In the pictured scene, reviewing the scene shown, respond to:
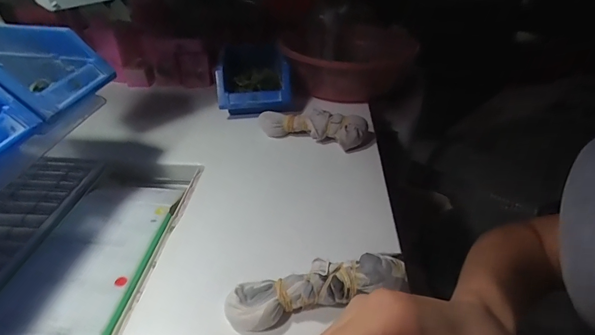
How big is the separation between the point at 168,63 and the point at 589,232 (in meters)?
0.70

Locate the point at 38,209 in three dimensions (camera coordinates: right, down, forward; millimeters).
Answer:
(-311, 50, 416)

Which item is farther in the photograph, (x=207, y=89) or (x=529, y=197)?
(x=529, y=197)

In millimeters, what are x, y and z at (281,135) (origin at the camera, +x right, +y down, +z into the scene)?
(-26, -51, 549)

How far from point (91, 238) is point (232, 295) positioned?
178mm

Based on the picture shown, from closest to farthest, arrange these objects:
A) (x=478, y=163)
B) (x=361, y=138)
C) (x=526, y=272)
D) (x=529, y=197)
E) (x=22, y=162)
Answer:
(x=526, y=272), (x=22, y=162), (x=361, y=138), (x=529, y=197), (x=478, y=163)

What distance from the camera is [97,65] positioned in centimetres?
39.6

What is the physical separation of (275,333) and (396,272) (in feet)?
0.38

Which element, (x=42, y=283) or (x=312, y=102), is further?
(x=312, y=102)

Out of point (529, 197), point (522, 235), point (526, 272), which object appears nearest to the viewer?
point (526, 272)

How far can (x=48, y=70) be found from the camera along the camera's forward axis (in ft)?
1.33

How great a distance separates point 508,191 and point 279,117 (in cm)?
70.3

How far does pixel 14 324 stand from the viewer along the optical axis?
290 mm

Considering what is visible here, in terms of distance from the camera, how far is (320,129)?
51.4 centimetres

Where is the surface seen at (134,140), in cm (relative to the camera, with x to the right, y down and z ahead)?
(-25.3, -4.2, 53.9)

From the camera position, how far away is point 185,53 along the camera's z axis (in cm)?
67.1

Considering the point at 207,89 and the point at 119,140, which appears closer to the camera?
the point at 119,140

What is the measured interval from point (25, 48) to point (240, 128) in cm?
28.8

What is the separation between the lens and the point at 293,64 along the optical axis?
23.67 inches

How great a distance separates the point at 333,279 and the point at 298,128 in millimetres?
287

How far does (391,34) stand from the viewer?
71.3 centimetres

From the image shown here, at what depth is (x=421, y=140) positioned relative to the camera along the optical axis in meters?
1.11

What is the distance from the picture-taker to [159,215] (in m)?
0.40
